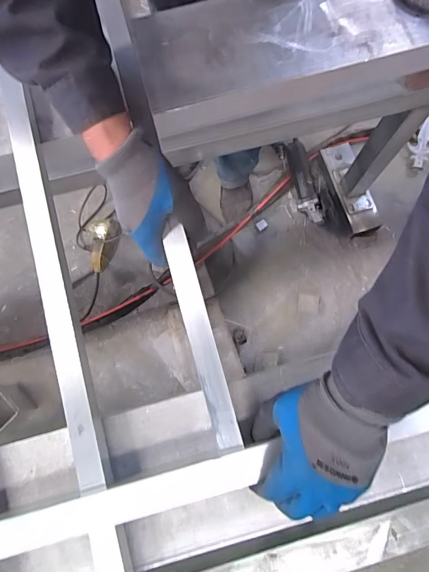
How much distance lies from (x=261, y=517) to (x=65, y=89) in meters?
0.452

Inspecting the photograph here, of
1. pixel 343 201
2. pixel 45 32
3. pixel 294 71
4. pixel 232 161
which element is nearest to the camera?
pixel 45 32

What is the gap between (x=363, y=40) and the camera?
49.2cm

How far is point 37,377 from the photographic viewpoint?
110.5 centimetres

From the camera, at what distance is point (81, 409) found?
37.1 centimetres

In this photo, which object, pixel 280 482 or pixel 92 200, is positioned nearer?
pixel 280 482

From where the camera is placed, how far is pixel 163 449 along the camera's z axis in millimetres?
392

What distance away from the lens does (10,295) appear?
110.5 centimetres

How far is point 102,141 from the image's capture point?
0.353 meters

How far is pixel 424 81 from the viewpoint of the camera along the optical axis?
2.267ft

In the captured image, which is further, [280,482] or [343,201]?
[343,201]

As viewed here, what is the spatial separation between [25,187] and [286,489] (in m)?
0.403

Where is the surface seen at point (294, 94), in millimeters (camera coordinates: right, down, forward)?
(150, -362, 709)

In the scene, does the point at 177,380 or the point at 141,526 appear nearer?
the point at 141,526

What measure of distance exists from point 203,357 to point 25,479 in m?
0.226

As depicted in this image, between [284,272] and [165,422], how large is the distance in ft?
2.617

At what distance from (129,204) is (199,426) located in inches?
9.56

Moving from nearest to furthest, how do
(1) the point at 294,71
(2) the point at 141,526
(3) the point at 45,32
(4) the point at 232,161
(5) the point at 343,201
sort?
(3) the point at 45,32 < (2) the point at 141,526 < (1) the point at 294,71 < (4) the point at 232,161 < (5) the point at 343,201

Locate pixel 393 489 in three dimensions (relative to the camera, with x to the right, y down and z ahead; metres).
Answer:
(0.180, 0.205, 0.379)

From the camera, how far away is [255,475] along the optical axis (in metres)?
0.365

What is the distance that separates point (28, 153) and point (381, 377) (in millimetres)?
423

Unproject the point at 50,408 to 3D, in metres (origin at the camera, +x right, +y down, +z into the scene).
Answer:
(-0.471, 0.351, 1.077)

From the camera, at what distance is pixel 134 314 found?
3.654ft
